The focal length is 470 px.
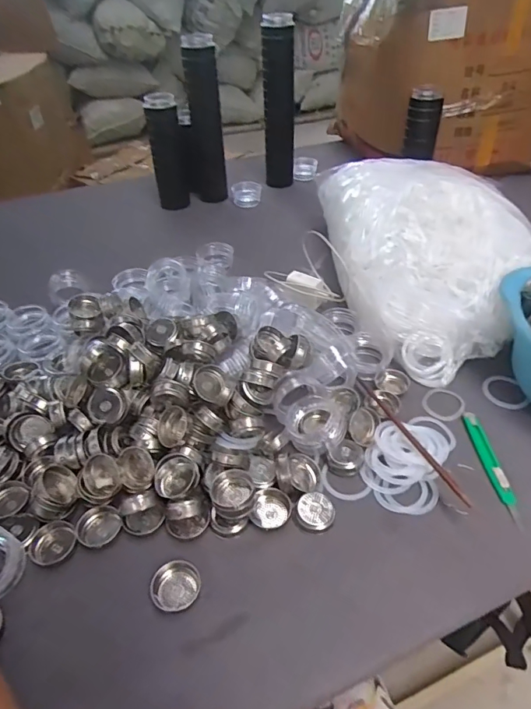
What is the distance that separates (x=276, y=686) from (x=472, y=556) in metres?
0.223

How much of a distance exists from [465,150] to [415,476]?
0.884 metres

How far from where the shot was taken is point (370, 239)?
2.381 feet

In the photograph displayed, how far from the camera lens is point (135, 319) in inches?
24.18

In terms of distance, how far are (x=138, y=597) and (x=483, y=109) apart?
1.136 metres

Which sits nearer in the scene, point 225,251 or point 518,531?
point 518,531

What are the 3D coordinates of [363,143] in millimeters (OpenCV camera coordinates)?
(262, -564, 1255)

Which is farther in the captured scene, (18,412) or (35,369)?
(35,369)

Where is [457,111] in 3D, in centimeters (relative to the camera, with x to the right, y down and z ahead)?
(41.8, -53.0, 102.1)

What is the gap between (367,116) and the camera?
3.875 feet

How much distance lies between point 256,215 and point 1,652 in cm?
98.1

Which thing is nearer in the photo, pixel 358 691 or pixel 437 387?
pixel 358 691

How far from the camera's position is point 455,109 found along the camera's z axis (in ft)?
3.344

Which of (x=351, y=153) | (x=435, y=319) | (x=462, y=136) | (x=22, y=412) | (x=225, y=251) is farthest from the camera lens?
(x=351, y=153)

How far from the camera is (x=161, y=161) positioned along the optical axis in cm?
102.3

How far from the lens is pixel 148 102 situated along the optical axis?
3.231 ft

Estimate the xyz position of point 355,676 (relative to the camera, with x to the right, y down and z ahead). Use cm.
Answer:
(7.7, 27.4, 39.9)

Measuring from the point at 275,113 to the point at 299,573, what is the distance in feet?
3.194

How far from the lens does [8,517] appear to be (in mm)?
493

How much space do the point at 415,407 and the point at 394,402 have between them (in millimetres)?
30

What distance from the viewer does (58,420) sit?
56.7cm

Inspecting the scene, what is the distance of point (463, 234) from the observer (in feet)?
2.319

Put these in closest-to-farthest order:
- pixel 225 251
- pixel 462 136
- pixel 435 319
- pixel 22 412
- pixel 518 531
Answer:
pixel 518 531 < pixel 22 412 < pixel 435 319 < pixel 225 251 < pixel 462 136
